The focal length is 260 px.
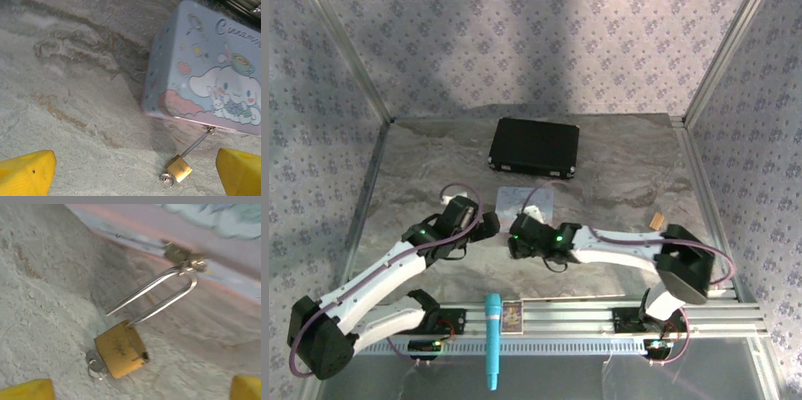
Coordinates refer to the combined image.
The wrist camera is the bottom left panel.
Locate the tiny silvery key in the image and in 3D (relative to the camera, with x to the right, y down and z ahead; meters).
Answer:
[94,364], at (-0.024, 0.042, 0.177)

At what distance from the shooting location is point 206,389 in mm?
163

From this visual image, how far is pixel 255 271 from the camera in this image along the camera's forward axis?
9.3 cm

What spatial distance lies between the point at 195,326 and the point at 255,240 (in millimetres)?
83

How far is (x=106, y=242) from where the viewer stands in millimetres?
187

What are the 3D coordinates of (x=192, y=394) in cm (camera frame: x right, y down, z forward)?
(3.9, 5.8, 16.5)

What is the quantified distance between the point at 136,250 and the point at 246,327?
88mm

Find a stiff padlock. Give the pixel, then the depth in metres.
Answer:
(120,357), 0.161 metres

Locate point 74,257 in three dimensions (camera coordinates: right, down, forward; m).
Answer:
(-0.041, -0.033, 0.191)

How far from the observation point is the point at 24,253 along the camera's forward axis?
0.201 meters

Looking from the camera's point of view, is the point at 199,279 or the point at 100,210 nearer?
the point at 100,210

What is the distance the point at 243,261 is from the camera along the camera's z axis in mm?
94

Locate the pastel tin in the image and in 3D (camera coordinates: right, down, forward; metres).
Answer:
[226,205], at (0.037, -0.037, 0.098)

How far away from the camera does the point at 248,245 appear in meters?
0.095

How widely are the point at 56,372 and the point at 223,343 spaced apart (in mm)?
116

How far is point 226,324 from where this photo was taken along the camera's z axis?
0.537 feet

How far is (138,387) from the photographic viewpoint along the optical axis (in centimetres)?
17.3

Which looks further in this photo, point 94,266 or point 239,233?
point 94,266

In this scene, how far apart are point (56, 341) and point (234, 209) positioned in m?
0.145

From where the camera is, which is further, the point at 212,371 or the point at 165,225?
the point at 212,371
